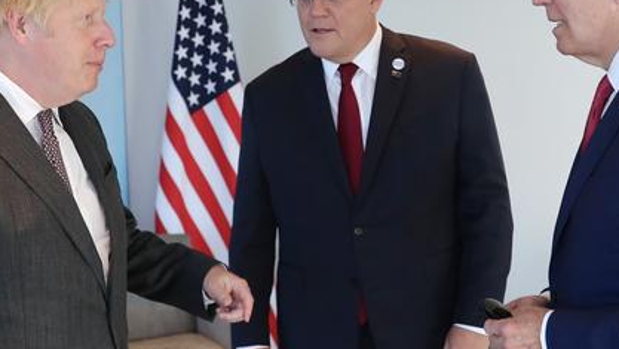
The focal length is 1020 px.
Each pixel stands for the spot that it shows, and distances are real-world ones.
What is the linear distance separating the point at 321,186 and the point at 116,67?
2631 mm

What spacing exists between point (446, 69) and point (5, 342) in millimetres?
1255

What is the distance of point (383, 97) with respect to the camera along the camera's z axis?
2454 mm

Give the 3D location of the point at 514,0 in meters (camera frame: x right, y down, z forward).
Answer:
(0.84, -0.71, 4.16)

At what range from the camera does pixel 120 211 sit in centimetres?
207

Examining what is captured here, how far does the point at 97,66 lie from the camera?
194 centimetres

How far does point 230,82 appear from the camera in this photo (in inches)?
185

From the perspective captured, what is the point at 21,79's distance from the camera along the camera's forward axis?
1.86m

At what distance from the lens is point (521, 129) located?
421cm

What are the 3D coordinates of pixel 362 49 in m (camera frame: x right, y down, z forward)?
(0.13, -0.31, 2.52)

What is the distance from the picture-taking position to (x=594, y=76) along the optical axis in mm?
4000

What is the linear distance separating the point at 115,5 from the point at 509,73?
189 centimetres

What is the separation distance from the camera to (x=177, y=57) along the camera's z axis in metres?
4.73

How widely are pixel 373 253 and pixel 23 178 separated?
911 mm

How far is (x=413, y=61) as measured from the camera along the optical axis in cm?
252

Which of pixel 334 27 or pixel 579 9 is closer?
pixel 579 9

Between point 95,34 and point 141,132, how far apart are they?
3182 millimetres

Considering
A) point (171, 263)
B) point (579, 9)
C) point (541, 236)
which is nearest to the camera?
point (579, 9)

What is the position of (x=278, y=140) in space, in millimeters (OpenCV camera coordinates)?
(-77, -85, 2538)

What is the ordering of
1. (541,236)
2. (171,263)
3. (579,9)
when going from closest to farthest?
(579,9) → (171,263) → (541,236)

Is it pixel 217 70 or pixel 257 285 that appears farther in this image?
pixel 217 70

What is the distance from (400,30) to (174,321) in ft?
5.47
